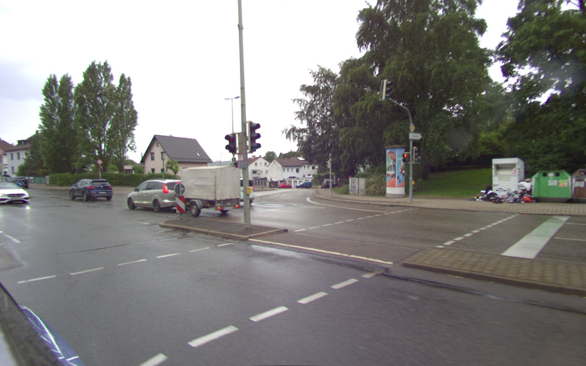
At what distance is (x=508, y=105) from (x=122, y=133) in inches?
1673

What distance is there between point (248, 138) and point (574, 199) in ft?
50.9

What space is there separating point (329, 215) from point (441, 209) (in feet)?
20.7

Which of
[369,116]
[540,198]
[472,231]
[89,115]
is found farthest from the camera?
[89,115]

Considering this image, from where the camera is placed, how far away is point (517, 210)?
1391 cm

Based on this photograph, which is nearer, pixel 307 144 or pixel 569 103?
pixel 569 103

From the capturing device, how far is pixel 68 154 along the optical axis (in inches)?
1777

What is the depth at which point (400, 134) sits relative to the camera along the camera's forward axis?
812 inches

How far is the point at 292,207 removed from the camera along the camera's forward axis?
58.7 ft

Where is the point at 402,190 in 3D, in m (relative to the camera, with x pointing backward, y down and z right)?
(-20.17, 0.56, 7.54)

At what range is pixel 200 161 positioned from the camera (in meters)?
58.2

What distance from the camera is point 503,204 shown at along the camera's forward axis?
1541 cm

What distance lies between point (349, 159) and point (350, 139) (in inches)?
187

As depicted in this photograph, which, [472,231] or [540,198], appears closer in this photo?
[472,231]

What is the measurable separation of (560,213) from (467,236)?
7745 millimetres

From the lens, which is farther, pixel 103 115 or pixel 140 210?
pixel 103 115

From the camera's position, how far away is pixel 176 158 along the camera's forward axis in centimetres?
5348

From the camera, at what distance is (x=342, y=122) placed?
2994 cm

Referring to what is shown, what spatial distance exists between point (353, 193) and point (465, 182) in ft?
35.8

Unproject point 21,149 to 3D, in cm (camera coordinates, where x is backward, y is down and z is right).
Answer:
(-6292, -659, -5515)

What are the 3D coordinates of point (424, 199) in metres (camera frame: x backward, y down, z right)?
(-19.59, 1.07, 8.72)

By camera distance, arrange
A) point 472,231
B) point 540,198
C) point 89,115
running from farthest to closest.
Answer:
point 89,115 → point 540,198 → point 472,231

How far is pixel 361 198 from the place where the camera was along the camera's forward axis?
22.6 m
